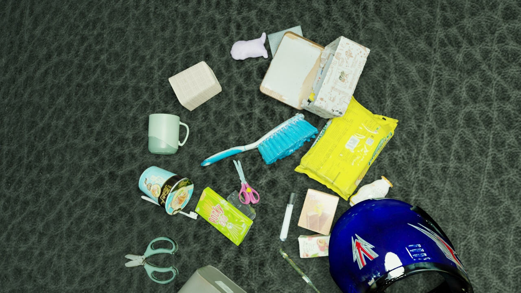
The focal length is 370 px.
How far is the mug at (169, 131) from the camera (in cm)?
105.7
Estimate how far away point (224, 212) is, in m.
0.98
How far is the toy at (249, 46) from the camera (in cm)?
105.0
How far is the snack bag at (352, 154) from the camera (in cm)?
94.8
